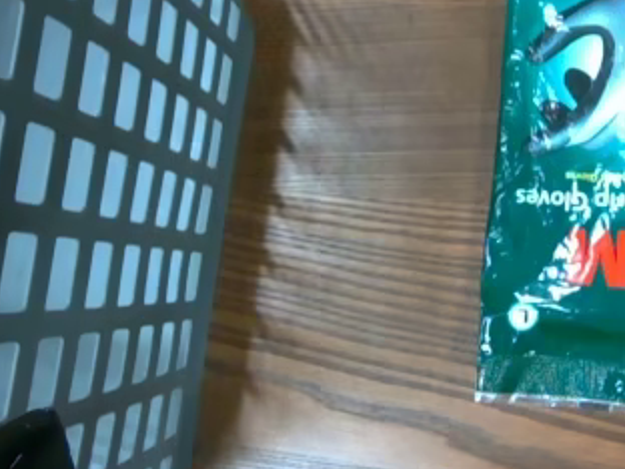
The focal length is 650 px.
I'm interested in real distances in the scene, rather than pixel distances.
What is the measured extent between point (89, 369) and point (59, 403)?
0.78 inches

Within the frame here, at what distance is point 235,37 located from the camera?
374 millimetres

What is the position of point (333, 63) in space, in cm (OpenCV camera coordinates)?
(1.4, -10.6, 40.0)

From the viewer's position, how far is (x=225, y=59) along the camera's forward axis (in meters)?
0.36

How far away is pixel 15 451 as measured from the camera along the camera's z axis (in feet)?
0.29

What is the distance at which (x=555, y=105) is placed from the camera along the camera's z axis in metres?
0.33

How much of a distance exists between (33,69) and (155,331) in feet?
0.48

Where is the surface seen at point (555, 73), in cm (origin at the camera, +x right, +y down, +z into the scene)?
(13.1, -8.7, 33.5)

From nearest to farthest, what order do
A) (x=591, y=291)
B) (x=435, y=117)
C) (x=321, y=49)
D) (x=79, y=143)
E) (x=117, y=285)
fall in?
(x=79, y=143) → (x=117, y=285) → (x=591, y=291) → (x=435, y=117) → (x=321, y=49)

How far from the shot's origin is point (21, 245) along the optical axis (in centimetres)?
22.5

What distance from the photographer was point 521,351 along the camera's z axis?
33.1 centimetres

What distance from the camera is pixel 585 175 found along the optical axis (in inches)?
12.80

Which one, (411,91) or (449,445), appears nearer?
(449,445)

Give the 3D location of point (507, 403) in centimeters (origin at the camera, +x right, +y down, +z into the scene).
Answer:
(10.6, 9.2, 34.5)

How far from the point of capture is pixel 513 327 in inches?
13.14

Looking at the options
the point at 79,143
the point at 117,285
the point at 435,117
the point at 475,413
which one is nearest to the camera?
the point at 79,143

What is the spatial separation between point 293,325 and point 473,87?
0.18 metres

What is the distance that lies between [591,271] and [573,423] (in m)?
0.08

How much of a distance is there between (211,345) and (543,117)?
9.41 inches

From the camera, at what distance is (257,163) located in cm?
41.1

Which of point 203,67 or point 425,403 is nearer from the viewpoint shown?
point 203,67

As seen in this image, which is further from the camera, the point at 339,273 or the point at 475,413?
the point at 339,273

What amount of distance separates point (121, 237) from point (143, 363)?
0.229 ft
